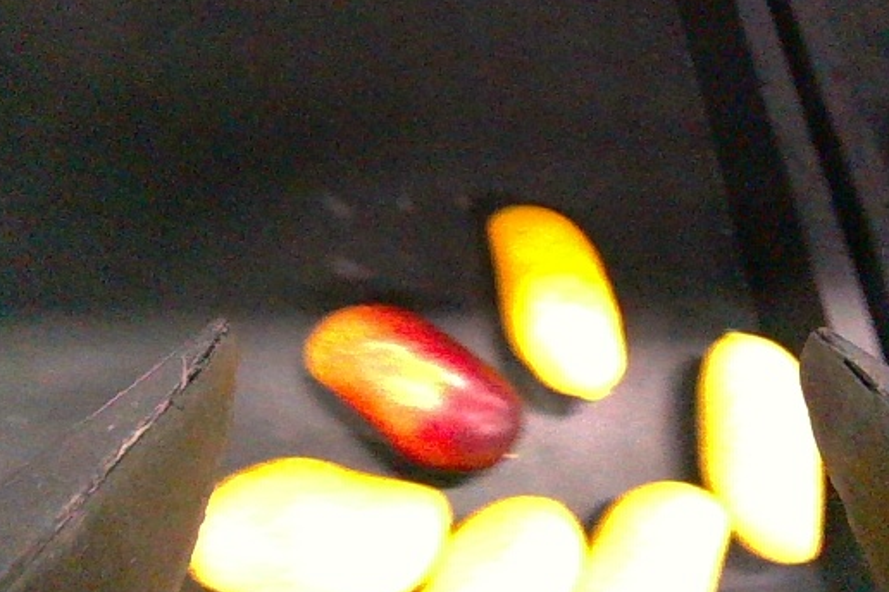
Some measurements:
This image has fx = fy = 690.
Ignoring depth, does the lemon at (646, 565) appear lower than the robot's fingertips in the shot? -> yes
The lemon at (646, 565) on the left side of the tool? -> no
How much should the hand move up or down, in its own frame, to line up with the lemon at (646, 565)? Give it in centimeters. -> down by 23.8
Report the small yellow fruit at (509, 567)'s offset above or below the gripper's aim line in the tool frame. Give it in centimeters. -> down by 22.3
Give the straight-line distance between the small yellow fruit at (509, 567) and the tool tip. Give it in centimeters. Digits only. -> 24.6
